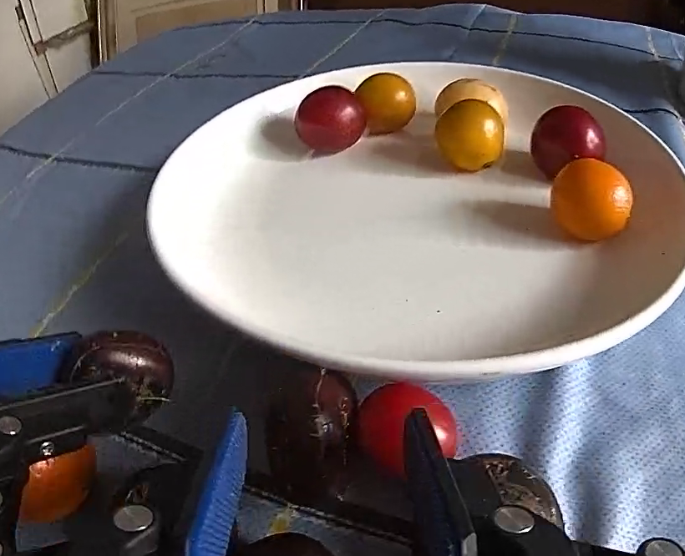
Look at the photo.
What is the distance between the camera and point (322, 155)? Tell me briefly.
294 mm, roughly.
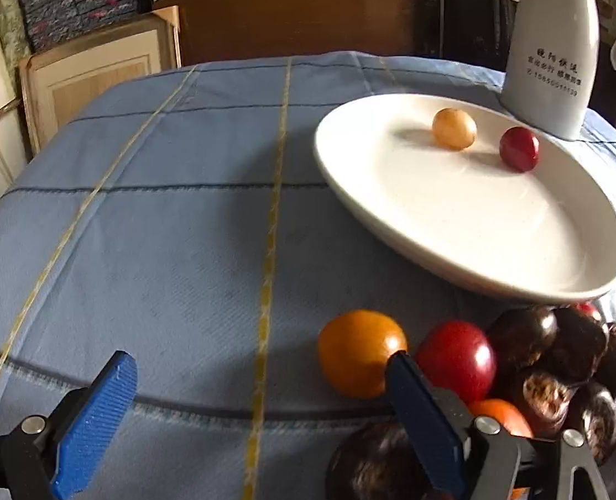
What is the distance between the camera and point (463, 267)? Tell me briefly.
141 mm, roughly.
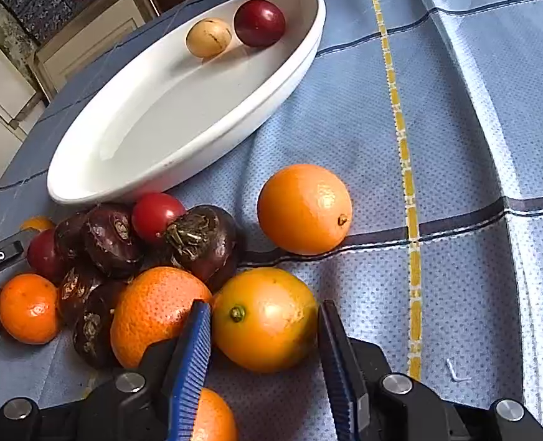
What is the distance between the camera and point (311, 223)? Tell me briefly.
140 mm, roughly.
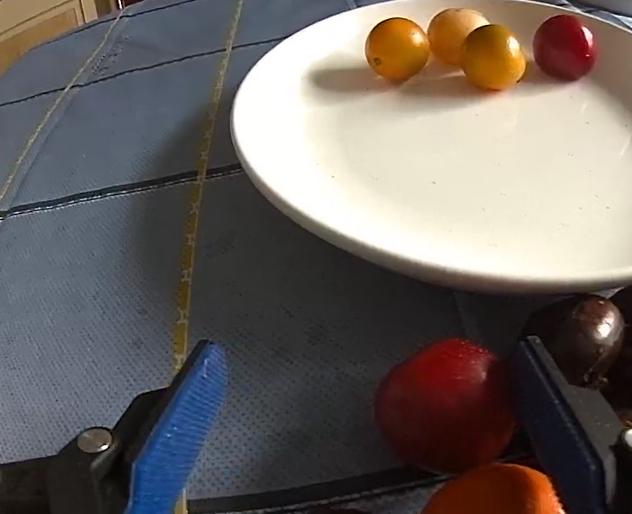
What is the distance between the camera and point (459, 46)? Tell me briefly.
249 mm, roughly.
